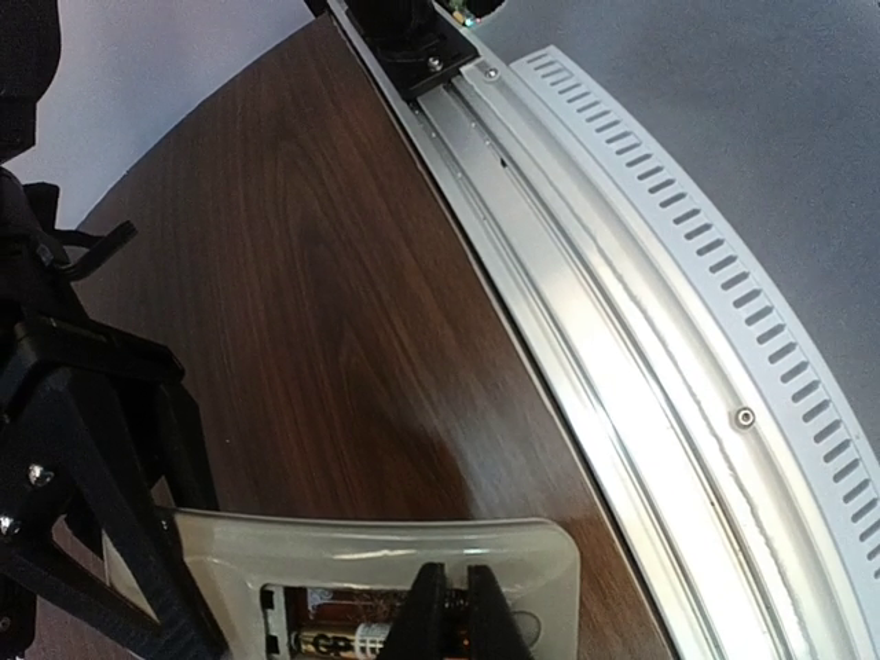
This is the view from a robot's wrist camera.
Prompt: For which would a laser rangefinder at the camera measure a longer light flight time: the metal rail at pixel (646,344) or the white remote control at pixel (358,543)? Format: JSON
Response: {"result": "the metal rail"}

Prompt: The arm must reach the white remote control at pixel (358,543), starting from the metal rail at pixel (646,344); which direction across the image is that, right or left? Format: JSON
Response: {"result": "left"}

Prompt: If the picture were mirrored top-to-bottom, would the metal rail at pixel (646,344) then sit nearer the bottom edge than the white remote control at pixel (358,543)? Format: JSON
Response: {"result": "yes"}

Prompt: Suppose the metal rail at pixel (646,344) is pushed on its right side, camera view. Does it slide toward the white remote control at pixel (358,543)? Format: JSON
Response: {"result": "yes"}

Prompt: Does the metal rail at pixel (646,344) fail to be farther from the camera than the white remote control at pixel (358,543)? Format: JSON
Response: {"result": "no"}

